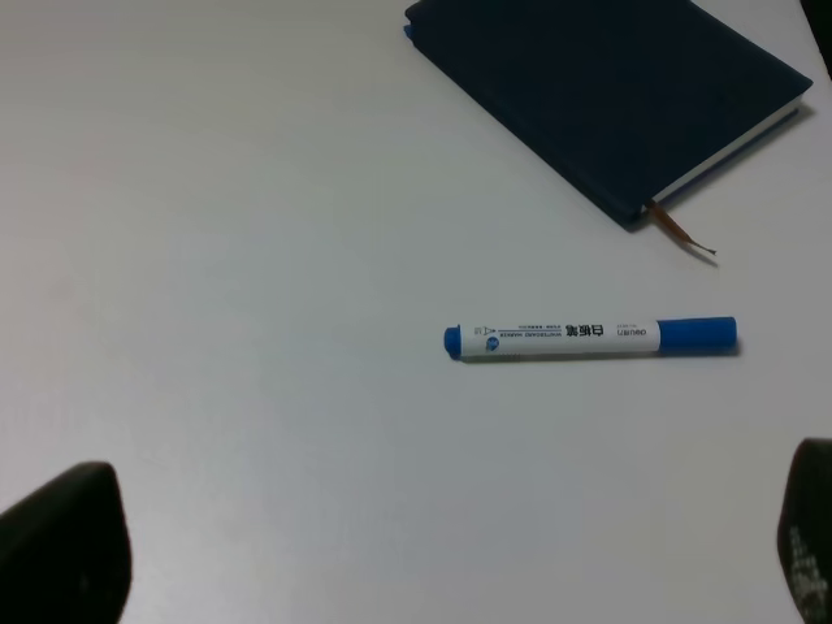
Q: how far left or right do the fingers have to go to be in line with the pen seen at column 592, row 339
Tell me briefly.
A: About 3.2 inches to the right.
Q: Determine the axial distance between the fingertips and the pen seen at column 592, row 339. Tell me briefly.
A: About 9.6 inches along the axis.
